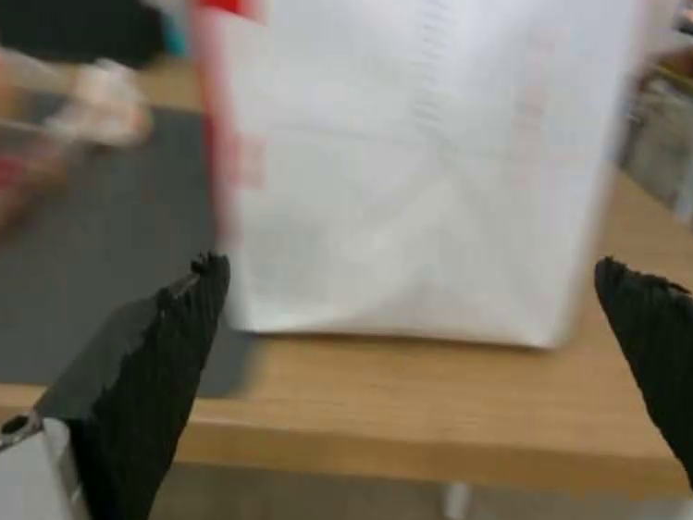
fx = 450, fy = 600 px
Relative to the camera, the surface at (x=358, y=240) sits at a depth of 25.6 centimetres.
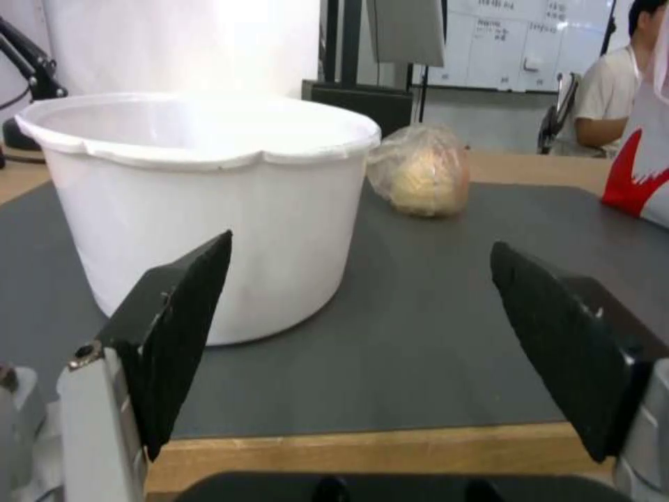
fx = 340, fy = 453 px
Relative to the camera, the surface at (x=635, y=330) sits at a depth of 7.8 centimetres.
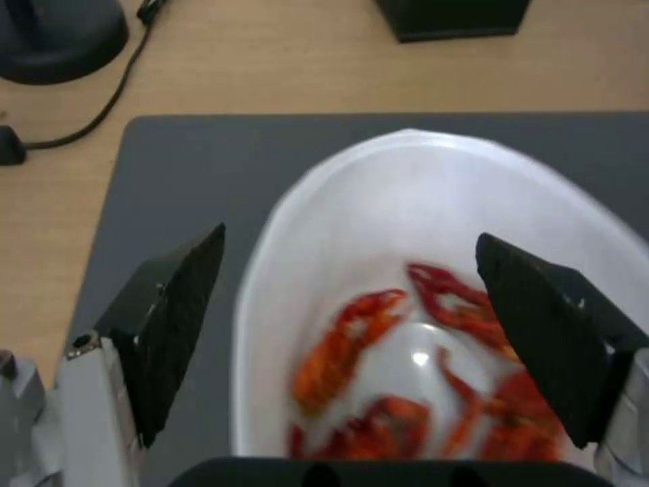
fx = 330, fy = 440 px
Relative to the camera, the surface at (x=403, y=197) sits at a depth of 22.4 centimetres.
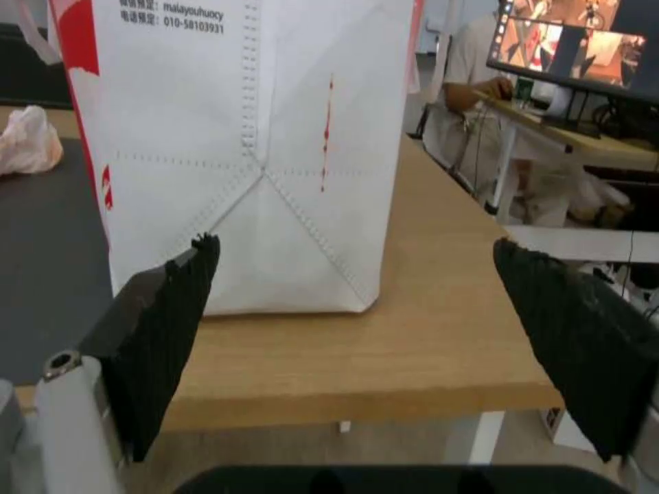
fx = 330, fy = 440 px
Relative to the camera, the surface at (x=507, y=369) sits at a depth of 27.4 centimetres.
